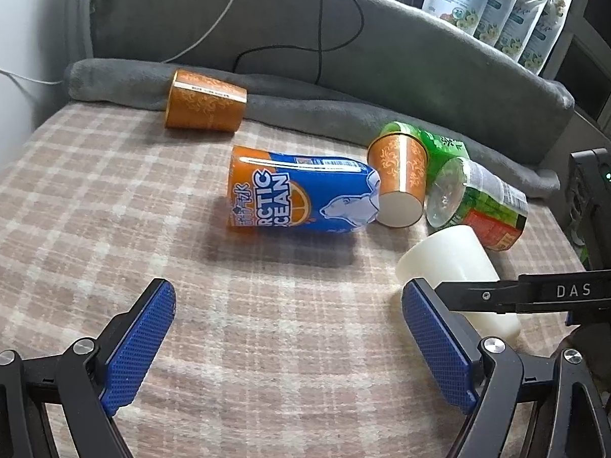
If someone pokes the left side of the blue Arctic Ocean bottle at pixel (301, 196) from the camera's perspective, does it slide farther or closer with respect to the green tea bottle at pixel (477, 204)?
closer
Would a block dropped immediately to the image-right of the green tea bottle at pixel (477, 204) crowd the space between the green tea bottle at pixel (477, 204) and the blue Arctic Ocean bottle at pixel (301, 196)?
no
